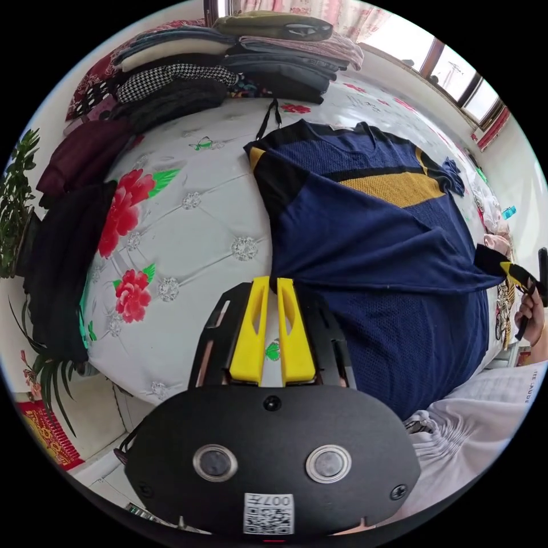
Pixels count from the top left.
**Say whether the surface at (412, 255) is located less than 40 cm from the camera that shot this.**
yes

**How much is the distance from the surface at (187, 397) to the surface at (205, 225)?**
roughly 190 mm

